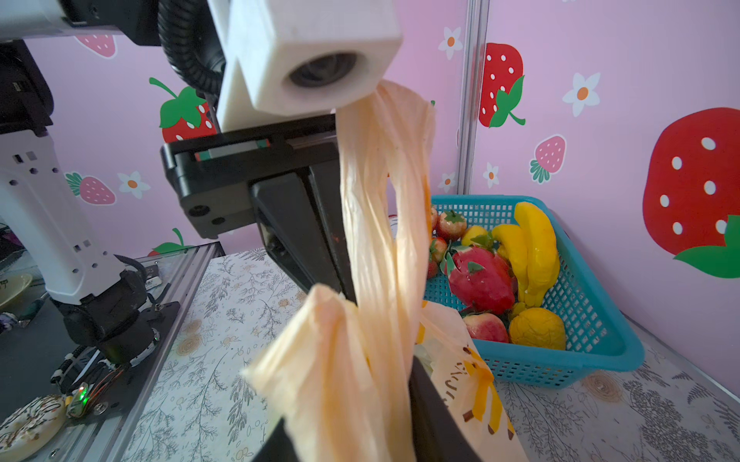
Q: From the camera's perspective, does the basket @ x=605, y=345 sit right or left of the hand?
A: Right.
Q: Would going 240 millimeters forward leave the gripper's fingertips short of the basket @ x=605, y=345? (Y/N)
A: N.
Q: Left or right: in which direction does the lumpy yellow fruit @ x=538, y=328 need to move to be horizontally centred, with the camera kept still?
A: Left.
